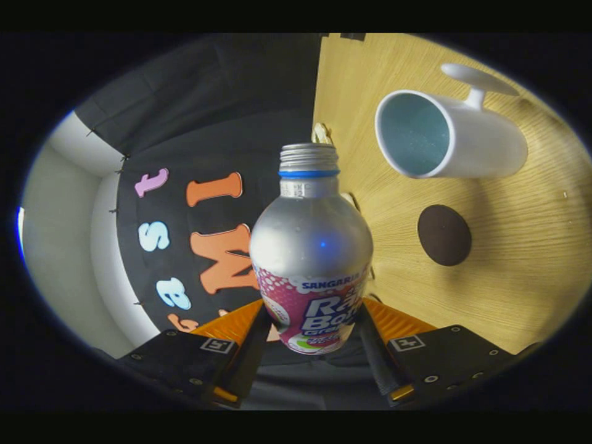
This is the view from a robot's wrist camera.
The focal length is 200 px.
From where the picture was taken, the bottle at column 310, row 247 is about 0.084 m away.
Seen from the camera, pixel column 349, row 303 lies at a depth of 0.100 m.
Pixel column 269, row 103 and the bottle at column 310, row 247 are 0.860 m apart.
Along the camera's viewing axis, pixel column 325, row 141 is 0.471 m out.
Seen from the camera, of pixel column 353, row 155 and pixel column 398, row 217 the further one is pixel column 353, row 155.
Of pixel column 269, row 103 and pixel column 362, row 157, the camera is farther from pixel column 269, row 103.
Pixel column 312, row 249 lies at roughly 0.084 m from the camera.
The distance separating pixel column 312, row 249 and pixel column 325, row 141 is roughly 0.464 m.
